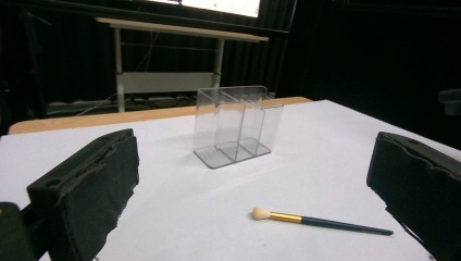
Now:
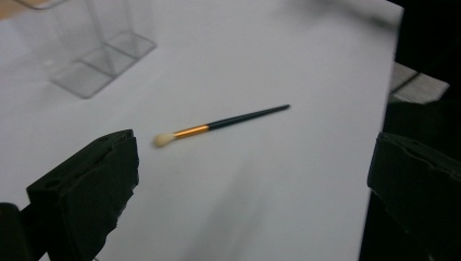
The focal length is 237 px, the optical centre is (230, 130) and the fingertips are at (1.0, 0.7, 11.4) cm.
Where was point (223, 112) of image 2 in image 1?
[318, 213]
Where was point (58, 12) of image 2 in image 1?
[221, 118]
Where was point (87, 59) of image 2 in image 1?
[221, 146]
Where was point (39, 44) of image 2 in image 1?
[201, 131]
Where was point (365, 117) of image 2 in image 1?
out of view
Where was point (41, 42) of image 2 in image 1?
[202, 130]
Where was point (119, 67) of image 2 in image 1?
[239, 157]
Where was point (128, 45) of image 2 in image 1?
[251, 146]
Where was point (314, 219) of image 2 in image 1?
out of view
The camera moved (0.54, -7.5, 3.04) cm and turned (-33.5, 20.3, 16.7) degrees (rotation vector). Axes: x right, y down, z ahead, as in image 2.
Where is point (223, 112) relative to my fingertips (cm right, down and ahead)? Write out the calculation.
In image 1: (318, 213)
Lens distortion: small
Corrected for the turn = (318, 213) rotated by (33.5, -20.3, -16.7) degrees = (227, 55)
Parallax in y = 55 - 112 = -57 px
Pixels from centre = 55 - 130 = -75 px
Depth = (focal length * move down - pixels from centre * move ahead) / parallax = (237 * (-7.5) - (-75) * 3.04) / (-57) = (-1777.5 - (-228)) / (-57) = -1549.5 / (-57) = 27.2 cm
Right of the camera = (x - centre x) * depth / focal length = (223 - 230) * 27.2 / 237 = -0.8 cm
Down from the camera = (y - centre y) * depth / focal length = (112 - 130) * 27.2 / 237 = -2.1 cm
From the fingertips = (right, down, depth) - fingertips = (-0.8, -2.1, 27.2) - (1.0, 0.7, 11.4) = (-1.8, -2.8, 15.8) cm
If I closed now, would that point be between the fingertips? no
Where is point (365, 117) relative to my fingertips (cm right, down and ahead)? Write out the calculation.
In image 1: out of view, so can't triangulate
Estimated depth ~ 30.9 cm
Right of the camera ~ 17.8 cm
Down from the camera ~ -1.7 cm
From the fingertips = (right, down, depth) - fingertips = (17.8, -1.7, 30.9) - (1.0, 0.7, 11.4) = (16.8, -2.4, 19.5) cm
If I closed now, would that point be between the fingertips? no
